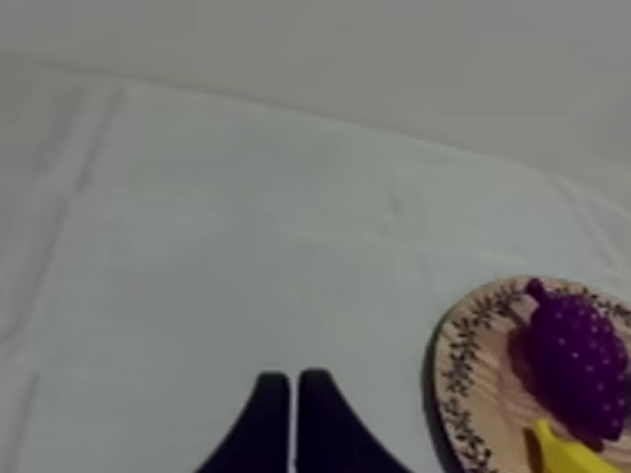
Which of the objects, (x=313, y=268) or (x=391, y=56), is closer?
(x=313, y=268)

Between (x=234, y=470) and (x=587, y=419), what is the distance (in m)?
0.368

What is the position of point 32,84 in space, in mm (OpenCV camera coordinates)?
(-282, -154, 580)

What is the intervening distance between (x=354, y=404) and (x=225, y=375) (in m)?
0.079

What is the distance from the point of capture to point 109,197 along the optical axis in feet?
1.534

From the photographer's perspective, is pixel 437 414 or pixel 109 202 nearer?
pixel 437 414

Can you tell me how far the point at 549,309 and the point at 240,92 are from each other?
40.3 centimetres

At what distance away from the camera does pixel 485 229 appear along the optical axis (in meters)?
0.595

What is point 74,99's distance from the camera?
0.576 meters

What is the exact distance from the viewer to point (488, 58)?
2.245 feet

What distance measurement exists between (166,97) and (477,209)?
0.333 m

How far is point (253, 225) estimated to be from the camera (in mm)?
495

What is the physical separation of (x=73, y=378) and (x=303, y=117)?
0.428 metres

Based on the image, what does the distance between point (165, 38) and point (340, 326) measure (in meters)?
0.378

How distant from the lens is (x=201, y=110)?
62.8cm

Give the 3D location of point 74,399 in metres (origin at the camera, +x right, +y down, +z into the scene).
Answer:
(-0.128, 0.087, 0.315)

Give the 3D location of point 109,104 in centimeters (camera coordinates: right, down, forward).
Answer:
(-20.0, -13.0, 58.8)

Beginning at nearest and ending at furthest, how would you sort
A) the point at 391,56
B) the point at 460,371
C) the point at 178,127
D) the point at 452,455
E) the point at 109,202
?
1. the point at 452,455
2. the point at 460,371
3. the point at 109,202
4. the point at 178,127
5. the point at 391,56

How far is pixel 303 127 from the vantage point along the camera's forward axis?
25.88 inches

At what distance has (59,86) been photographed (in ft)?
1.935

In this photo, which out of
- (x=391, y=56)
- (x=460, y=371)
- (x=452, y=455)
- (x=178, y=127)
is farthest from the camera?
(x=391, y=56)

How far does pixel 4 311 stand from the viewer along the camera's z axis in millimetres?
347

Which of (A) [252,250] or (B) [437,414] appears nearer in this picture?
(B) [437,414]
